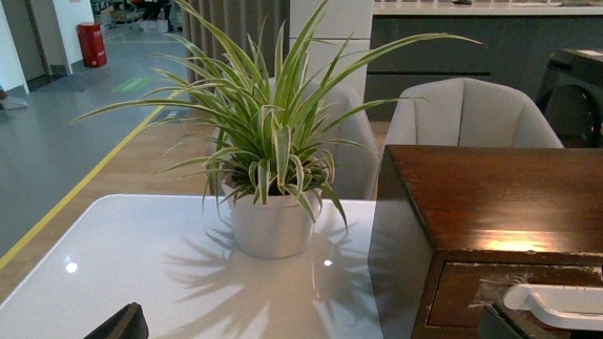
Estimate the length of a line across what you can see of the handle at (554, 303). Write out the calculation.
Actual span ≈ 3.7 cm
Opposite edges: (554, 327), (555, 286)
Span in the image = √((555 - 554)² + (327 - 286)²) = 41 px
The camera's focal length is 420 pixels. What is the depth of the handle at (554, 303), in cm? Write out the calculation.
Distance from the camera = focal length · actual span / span in the image = 420 · 3.7 / 41 = 37.9 cm
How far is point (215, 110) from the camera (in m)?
0.625
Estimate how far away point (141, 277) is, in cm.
68.3
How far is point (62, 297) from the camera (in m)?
0.641
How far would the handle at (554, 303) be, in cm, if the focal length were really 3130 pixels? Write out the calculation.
Distance from the camera = focal length · actual span / span in the image = 3130 · 3.7 / 41 = 282.5 cm
